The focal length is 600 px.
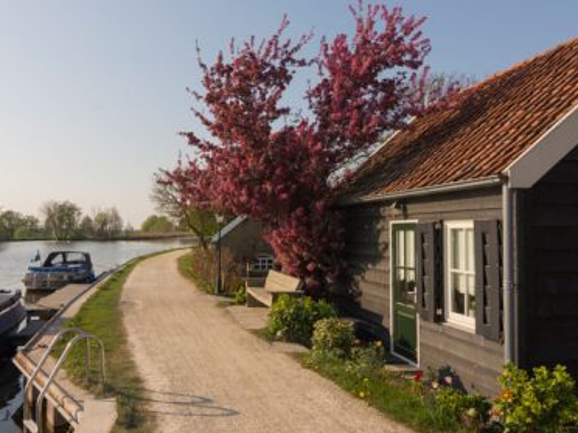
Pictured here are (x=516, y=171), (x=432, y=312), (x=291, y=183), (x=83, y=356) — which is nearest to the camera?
(x=516, y=171)

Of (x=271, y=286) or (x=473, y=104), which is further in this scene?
(x=271, y=286)

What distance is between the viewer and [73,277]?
28.5 metres

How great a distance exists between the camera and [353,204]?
1221 centimetres

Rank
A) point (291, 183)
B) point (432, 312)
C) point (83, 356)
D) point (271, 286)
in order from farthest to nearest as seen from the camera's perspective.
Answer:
point (271, 286) → point (291, 183) → point (83, 356) → point (432, 312)

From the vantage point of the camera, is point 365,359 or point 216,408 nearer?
point 216,408

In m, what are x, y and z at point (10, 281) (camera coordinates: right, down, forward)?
(-15.22, 3.57, 31.63)

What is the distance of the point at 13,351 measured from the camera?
640 inches

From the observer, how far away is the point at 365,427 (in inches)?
273

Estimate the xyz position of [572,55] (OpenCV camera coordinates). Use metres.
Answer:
(4.47, -2.57, 9.91)

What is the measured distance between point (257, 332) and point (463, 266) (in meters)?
6.05

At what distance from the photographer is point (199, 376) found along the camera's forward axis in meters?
9.34

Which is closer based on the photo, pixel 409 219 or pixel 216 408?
pixel 216 408

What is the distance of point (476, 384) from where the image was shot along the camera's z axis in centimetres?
794

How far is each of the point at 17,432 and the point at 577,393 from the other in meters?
8.68

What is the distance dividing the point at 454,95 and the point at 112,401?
9.35m

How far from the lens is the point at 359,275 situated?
494 inches

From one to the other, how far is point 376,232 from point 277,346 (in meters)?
2.94

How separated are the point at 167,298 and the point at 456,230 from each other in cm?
1341

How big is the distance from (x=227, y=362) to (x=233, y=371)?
68 centimetres

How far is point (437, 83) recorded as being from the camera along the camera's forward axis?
30220mm

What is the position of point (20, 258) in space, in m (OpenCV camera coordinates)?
(-22.86, 3.59, 49.48)

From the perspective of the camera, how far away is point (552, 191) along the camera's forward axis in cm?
723
